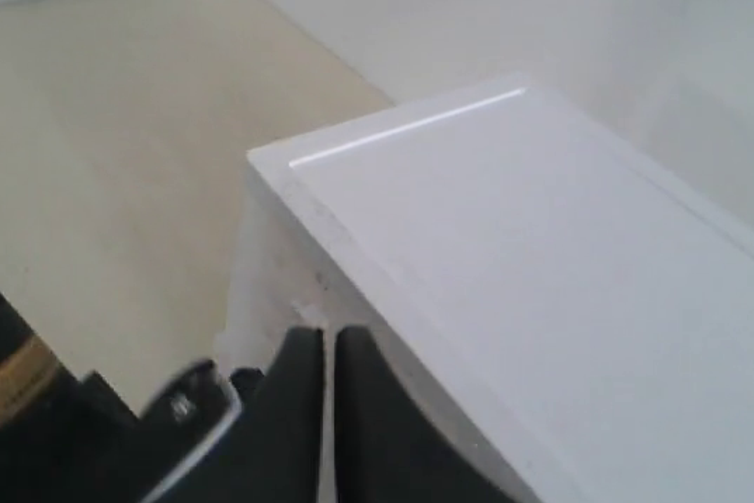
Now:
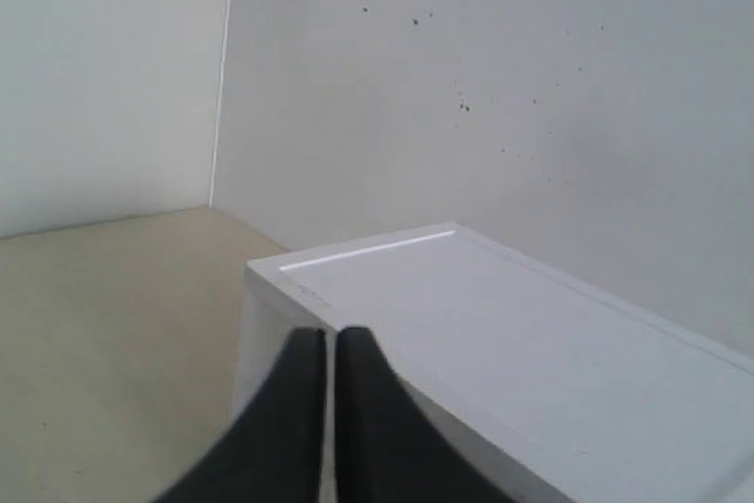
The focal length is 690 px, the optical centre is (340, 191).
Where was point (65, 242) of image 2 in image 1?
[56, 17]
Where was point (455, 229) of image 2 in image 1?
[525, 86]
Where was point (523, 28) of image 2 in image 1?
out of view
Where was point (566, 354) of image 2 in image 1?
[657, 325]
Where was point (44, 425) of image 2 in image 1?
[29, 267]
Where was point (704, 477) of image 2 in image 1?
out of view
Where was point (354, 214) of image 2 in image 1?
[395, 11]
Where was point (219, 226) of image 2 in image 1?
[237, 3]
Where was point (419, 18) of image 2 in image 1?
out of view
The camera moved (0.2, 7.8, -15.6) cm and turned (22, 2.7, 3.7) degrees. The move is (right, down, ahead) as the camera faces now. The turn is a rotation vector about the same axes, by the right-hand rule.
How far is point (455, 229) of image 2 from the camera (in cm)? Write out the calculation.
Same point in image 1: (525, 86)
Lens distortion: small
Without the rotation = (525, 86) rotated by (-22, -2.7, -3.7) degrees = (494, 343)
Disparity in y = 343 - 229 = 114 px
Pixels from centre = 343 - 191 = 152 px
Depth = (focal length * move down - pixels from centre * move ahead) / disparity = (690 * 7.8 - 152 * (-15.6)) / 114 = (5382 - (-2371.2)) / 114 = 7753.2 / 114 = 68.0 cm
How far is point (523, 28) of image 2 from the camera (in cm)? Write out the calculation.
Same point in image 1: out of view, so can't triangulate
Depth: about 79.7 cm
